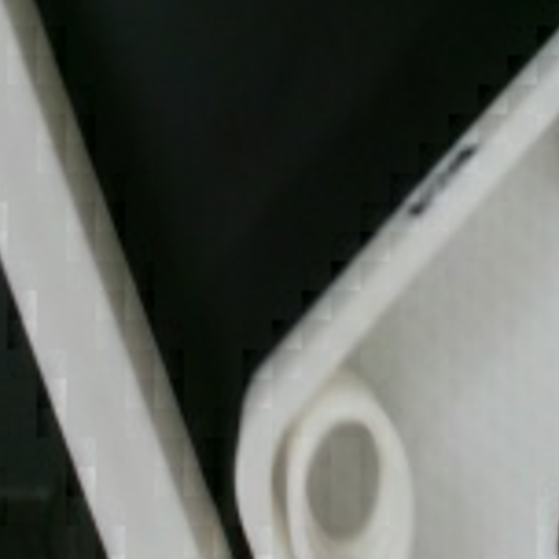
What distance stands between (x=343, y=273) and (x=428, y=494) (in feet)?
0.151

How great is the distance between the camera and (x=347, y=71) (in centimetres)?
17.9

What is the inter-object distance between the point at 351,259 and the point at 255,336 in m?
0.033

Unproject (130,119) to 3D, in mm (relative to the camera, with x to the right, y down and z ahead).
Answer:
(-46, -28, 179)

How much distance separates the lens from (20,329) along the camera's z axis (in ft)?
0.587

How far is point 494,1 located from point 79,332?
0.135 m

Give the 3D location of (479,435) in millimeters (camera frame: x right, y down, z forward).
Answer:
(62, 27, 181)

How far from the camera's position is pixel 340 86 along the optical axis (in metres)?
0.180

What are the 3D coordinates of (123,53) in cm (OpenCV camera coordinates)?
(-4.9, -4.0, 17.9)

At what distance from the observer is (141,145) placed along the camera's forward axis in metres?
0.180

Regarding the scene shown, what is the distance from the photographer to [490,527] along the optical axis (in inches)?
7.16

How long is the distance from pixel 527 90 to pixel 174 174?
10.3 cm

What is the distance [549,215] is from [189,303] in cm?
11.2

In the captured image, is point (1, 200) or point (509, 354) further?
point (509, 354)

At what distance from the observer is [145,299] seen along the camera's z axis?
0.182 metres

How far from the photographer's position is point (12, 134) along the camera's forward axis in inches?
5.97

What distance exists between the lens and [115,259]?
17.3cm

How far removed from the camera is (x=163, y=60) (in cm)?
17.9

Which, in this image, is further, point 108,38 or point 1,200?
point 108,38

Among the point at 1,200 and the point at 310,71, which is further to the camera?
the point at 310,71

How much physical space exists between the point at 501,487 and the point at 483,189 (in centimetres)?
6.0
